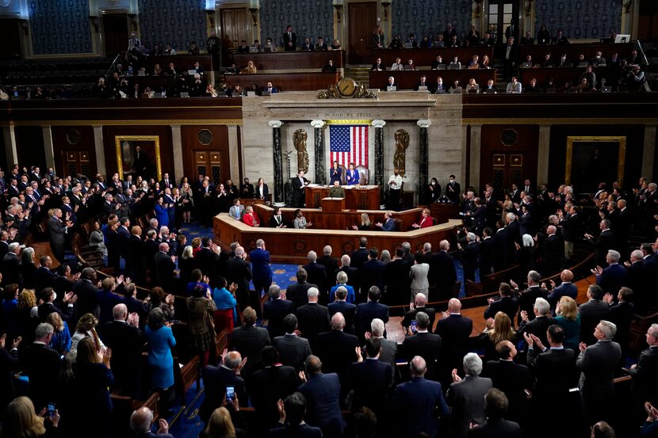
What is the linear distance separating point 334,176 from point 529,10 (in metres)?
9.74

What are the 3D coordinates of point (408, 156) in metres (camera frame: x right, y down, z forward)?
(2.42, -1.90, 18.17)

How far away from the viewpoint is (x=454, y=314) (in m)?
6.25

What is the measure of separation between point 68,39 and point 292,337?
23.0m

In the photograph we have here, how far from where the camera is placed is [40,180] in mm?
17500

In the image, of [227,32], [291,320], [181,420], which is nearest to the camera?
[291,320]

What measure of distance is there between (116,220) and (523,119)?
1145 cm

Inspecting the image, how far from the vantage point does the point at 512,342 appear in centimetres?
606

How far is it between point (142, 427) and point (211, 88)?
52.3 feet

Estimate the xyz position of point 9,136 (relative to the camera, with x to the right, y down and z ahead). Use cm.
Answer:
(-1093, -282, 2052)

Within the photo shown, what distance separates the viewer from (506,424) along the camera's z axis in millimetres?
4320

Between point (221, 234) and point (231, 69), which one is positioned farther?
point (231, 69)

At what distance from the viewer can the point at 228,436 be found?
162 inches

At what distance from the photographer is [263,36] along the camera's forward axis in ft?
76.4

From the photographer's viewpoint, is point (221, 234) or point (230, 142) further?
point (230, 142)

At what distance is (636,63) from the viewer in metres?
16.9

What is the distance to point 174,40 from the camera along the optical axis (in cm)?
2400

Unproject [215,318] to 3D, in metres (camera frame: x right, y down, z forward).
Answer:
(-1.55, 1.35, 8.18)

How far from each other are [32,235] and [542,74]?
14457 millimetres

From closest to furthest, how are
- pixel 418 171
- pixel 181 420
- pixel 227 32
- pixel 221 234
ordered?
pixel 181 420 → pixel 221 234 → pixel 418 171 → pixel 227 32

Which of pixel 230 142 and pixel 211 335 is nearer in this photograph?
pixel 211 335

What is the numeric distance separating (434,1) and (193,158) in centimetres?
1049

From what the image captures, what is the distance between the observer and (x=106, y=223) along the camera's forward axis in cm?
1317
